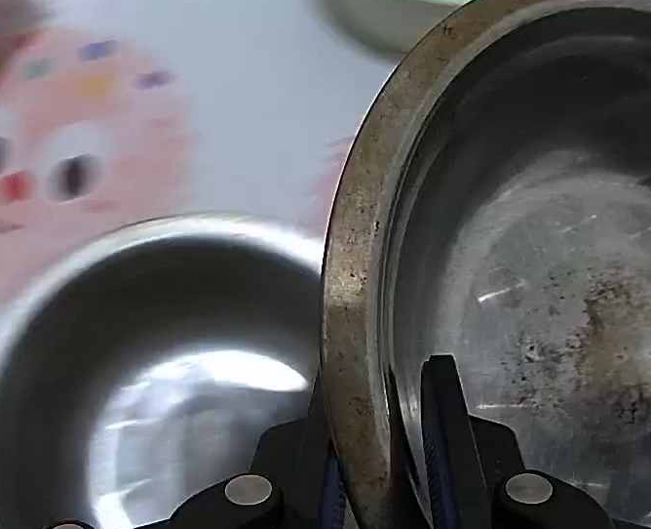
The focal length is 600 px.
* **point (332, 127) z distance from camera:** 280 mm
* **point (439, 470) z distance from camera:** 89 mm
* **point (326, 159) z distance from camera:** 275 mm
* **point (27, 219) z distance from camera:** 258 mm
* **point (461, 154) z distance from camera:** 140 mm
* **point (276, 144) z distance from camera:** 275 mm
